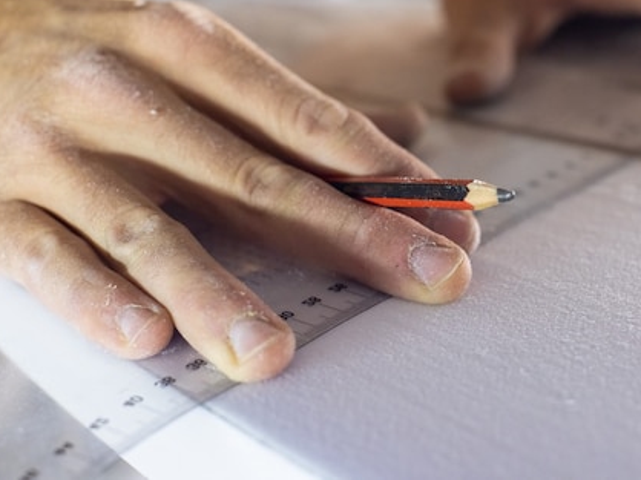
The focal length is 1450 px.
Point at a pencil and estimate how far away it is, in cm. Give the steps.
Pixel: (424, 192)
Edge pixels: (330, 183), (512, 197)
Size in pixels = sqrt((512 - 330)^2 + (197 - 183)^2) = 183 px
Real size: about 4.6 cm
Distance from the camera = focal length * real size / size in pixels = 1450 * 4.6 / 183 = 36.4 cm
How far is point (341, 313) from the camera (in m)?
0.358
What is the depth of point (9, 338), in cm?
35.7
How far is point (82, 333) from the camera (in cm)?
35.2
